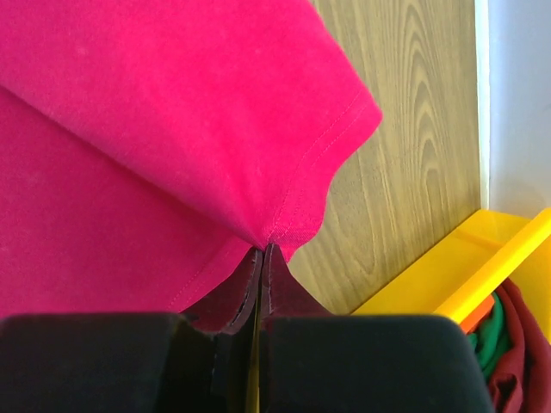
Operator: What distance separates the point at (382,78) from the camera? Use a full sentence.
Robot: The depth of the point at (382,78) is 20.9 centimetres.
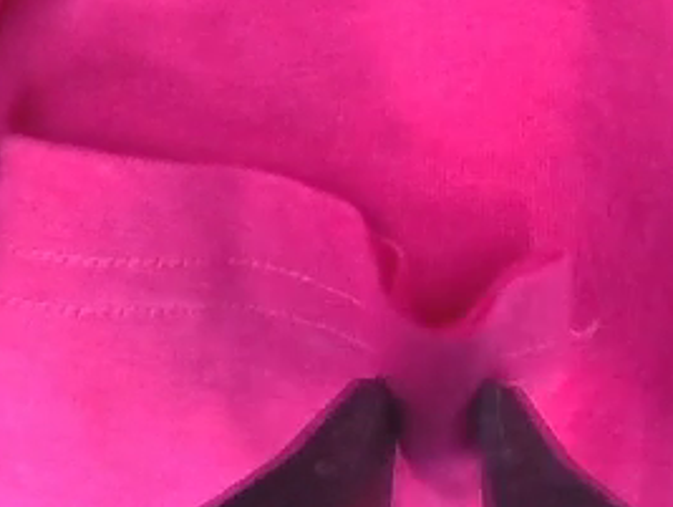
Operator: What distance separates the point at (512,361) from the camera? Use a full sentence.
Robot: The depth of the point at (512,361) is 14.5 centimetres.
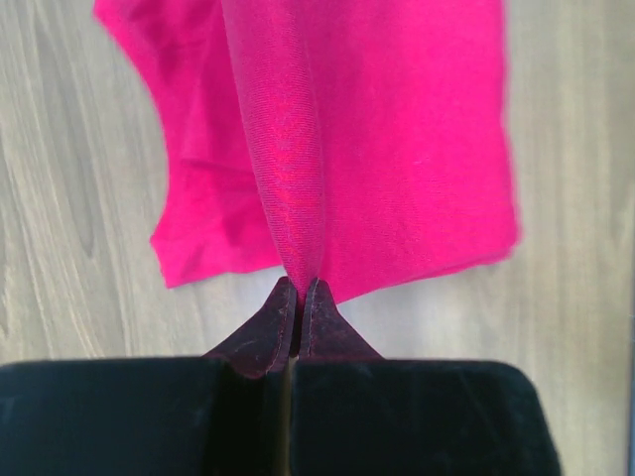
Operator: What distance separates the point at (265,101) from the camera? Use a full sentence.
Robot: The depth of the point at (265,101) is 16.6 centimetres.
